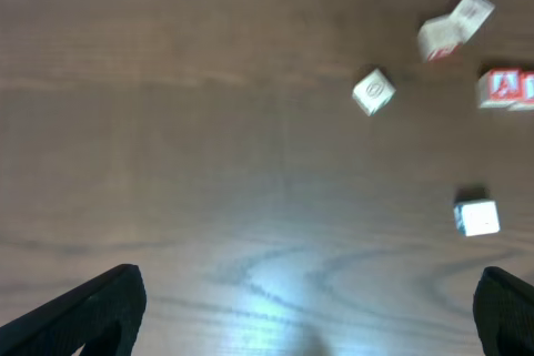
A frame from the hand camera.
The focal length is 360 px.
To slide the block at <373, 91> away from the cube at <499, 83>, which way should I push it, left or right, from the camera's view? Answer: Left.
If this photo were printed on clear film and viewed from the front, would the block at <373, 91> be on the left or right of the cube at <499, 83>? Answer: Left.
